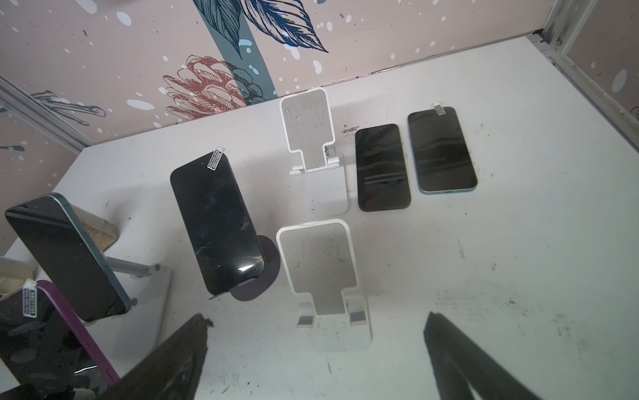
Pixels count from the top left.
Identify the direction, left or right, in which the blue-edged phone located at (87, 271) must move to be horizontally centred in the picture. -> right
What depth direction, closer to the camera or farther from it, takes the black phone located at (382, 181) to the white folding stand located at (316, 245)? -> closer
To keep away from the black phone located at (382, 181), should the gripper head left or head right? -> left
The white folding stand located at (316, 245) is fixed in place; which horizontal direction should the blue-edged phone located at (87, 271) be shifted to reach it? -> right
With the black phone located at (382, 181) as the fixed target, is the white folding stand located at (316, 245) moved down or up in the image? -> up
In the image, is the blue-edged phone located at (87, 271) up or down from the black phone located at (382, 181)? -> down
